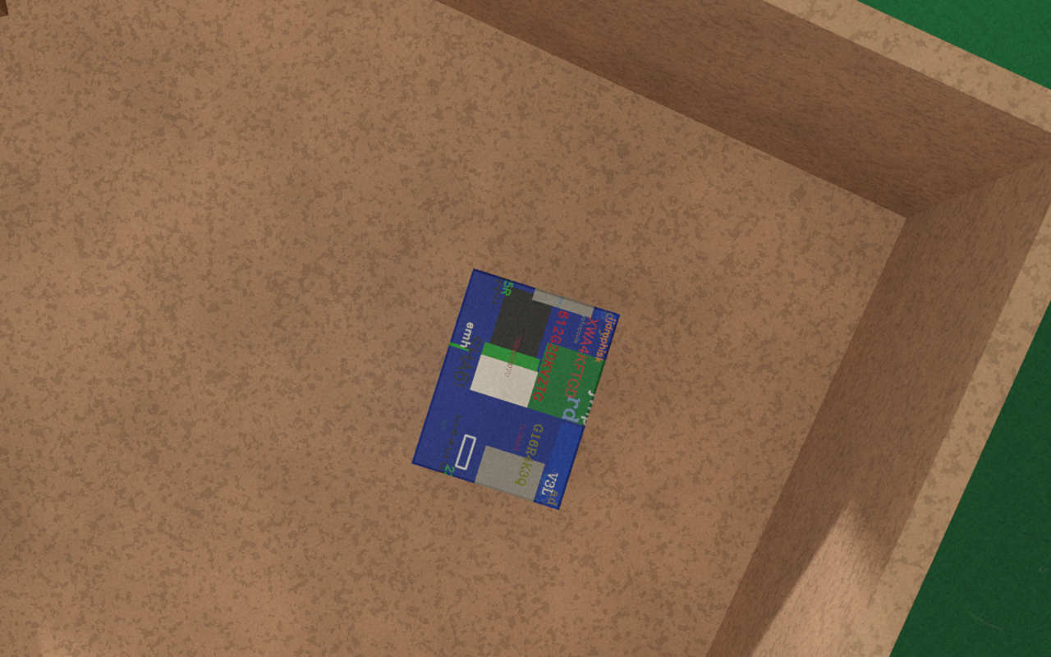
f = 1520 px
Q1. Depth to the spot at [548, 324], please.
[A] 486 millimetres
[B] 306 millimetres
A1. A

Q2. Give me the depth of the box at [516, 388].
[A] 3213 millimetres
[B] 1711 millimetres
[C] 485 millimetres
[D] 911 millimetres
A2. C

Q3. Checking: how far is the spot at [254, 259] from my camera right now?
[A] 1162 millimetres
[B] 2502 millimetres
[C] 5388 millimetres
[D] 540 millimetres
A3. D

